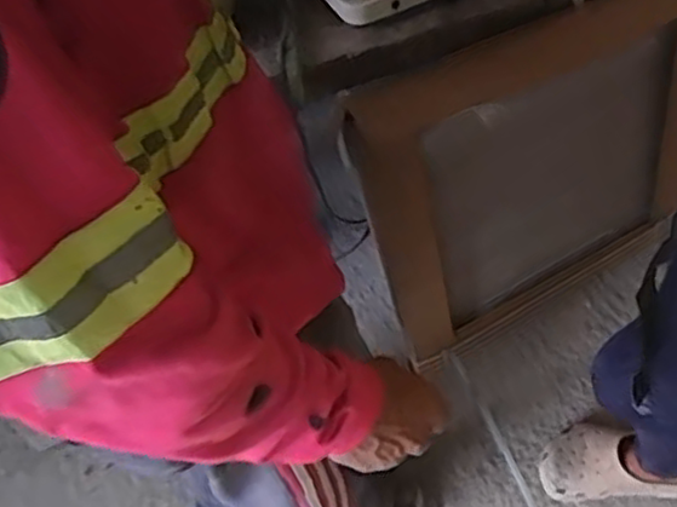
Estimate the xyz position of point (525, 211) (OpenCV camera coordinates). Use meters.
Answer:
(0.316, -0.070, 1.244)

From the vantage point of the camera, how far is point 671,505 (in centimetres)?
116.7

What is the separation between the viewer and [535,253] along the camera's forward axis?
52.17 inches

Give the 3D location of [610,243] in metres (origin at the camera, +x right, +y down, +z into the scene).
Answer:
(0.522, -0.014, 1.385)

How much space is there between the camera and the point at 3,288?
1.110 feet

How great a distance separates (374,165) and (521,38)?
271 millimetres

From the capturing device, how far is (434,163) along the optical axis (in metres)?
1.066

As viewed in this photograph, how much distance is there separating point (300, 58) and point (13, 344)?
25.67 inches

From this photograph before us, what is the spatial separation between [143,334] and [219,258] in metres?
0.172

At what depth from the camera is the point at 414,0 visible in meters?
0.969

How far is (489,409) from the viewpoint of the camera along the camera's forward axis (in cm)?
129.4

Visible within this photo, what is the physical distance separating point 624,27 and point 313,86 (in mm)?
445

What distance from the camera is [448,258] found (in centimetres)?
122.3

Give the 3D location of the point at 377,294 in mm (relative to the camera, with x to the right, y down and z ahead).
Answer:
(84, 74, 1489)

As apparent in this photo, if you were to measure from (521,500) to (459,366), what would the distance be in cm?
23.4

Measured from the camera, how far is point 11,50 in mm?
301

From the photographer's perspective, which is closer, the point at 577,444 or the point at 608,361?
the point at 608,361

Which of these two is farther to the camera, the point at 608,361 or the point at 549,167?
the point at 549,167

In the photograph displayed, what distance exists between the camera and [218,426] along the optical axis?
442 mm

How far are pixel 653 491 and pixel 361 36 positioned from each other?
2.709 feet
